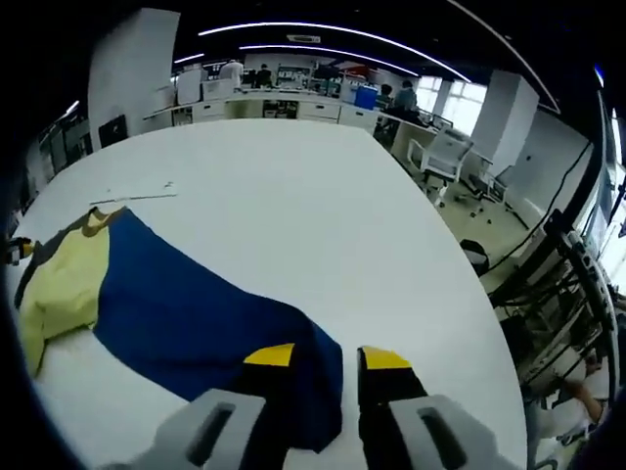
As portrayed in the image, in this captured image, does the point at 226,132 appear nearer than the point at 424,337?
No

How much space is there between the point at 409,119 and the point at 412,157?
0.472m

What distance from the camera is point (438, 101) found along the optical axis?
3.661 m

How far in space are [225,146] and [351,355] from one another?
1.696 ft

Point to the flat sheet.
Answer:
(133, 199)

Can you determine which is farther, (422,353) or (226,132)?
(226,132)

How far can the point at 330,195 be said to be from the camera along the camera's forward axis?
1.021ft

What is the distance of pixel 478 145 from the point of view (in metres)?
2.659

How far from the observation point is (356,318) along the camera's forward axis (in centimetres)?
17.4

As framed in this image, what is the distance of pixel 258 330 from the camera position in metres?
0.147

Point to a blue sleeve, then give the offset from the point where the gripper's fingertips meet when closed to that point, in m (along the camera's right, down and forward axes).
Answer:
[186, 312], offset (-0.130, -0.001, 0.016)

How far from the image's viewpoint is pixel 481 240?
1.799 metres

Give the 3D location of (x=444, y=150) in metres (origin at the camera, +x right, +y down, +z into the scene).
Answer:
(1.210, -0.997, 1.628)

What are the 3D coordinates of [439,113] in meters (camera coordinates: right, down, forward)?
(3.061, -3.610, 3.904)

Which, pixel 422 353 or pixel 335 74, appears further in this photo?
pixel 335 74

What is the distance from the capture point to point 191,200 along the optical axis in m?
0.258

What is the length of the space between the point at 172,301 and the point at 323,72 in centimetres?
620.0

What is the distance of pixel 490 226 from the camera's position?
82.96 inches

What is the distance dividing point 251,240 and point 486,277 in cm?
186.4
